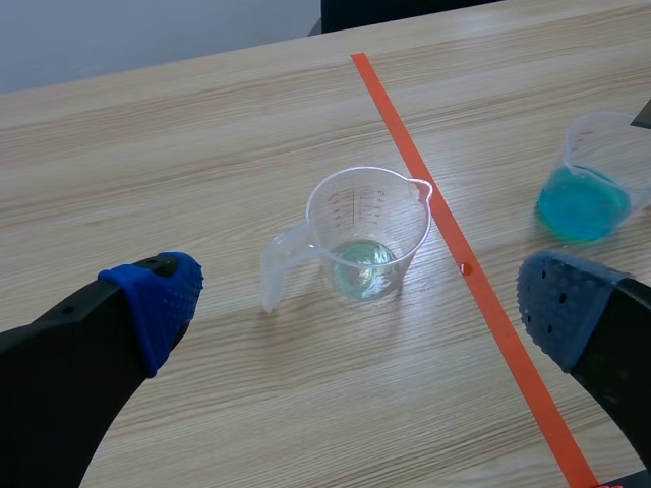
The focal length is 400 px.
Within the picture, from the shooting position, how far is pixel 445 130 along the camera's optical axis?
18.24 inches

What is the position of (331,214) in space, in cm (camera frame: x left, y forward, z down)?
(-0.2, 34.9, -3.3)

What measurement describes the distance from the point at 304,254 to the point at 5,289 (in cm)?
30.1

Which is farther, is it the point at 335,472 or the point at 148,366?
the point at 335,472

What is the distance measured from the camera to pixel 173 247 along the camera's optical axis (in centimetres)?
39.3

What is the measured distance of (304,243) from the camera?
0.298m

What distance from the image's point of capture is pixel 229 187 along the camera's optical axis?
1.410ft

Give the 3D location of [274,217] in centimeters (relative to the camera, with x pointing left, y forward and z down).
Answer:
(5.6, 40.8, -3.5)

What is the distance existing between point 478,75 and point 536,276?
501mm

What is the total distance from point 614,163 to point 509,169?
0.310 feet

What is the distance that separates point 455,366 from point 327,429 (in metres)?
0.114

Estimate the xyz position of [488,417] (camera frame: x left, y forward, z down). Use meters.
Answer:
(-0.122, 0.304, 0.127)

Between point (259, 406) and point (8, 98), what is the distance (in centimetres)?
53.2

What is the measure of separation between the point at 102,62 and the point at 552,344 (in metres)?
0.969

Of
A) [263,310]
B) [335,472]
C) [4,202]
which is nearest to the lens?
[335,472]

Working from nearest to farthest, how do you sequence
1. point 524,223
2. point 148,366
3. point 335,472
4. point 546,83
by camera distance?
point 148,366, point 335,472, point 524,223, point 546,83

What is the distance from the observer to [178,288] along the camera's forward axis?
9.7cm

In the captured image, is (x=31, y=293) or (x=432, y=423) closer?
(x=432, y=423)

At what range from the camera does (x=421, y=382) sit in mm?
319

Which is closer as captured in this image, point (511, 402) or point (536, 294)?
point (536, 294)

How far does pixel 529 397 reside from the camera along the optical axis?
12.19 inches

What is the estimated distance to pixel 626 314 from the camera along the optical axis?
0.073 metres

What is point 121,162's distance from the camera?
0.455 metres
